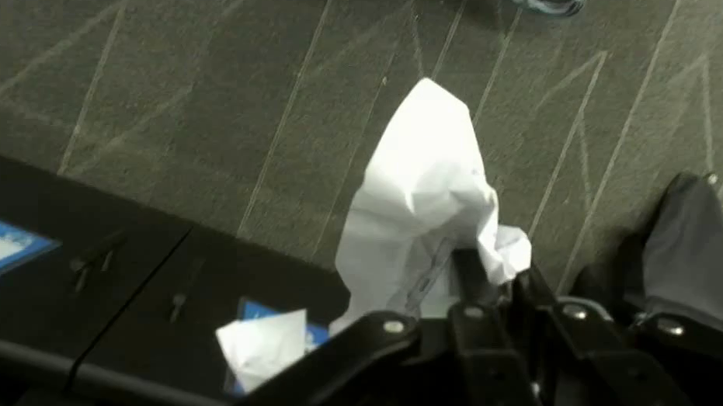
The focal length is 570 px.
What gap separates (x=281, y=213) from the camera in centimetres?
105.3

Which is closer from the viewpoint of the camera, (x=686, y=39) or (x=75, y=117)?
(x=75, y=117)

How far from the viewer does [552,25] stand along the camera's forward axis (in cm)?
110.3

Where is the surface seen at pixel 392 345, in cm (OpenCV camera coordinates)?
(0.6, 2.8, 11.3)

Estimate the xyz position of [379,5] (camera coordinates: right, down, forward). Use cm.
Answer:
(3.3, -35.9, 103.8)

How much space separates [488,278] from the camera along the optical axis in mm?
149

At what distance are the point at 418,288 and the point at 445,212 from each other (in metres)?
0.025

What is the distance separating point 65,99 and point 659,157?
1.144 m

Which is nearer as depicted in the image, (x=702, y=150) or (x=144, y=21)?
(x=144, y=21)

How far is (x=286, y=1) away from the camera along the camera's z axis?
1010 mm

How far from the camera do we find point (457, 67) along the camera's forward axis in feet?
3.537

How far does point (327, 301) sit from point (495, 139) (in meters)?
0.531

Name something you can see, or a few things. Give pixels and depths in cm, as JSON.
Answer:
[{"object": "paper", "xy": [425, 167], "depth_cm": 15.6}]

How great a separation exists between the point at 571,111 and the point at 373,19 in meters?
0.440

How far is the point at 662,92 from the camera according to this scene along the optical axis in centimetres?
116.3

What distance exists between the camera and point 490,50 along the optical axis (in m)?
1.086

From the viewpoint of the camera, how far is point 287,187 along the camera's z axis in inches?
41.31

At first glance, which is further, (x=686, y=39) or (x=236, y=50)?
(x=686, y=39)
